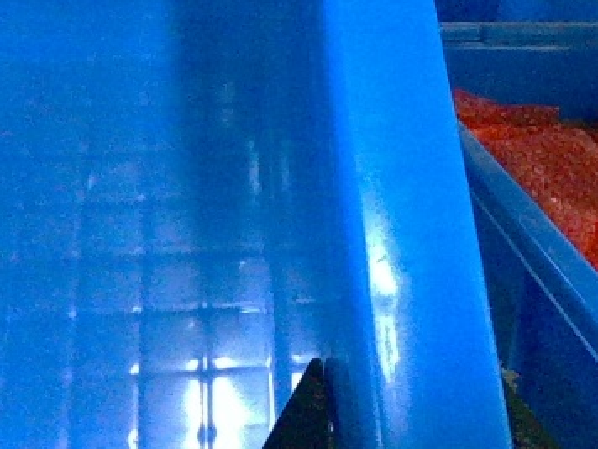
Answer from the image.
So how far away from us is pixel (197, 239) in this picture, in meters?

Looks like 0.249 m.

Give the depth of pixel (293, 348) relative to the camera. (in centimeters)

Maybe 23.5 cm.

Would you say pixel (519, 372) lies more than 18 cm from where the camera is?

yep

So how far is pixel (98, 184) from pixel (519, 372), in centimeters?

It comes to 21.7 cm.

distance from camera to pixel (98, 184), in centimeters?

Looks like 25.0 cm.

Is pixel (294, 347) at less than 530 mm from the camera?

yep

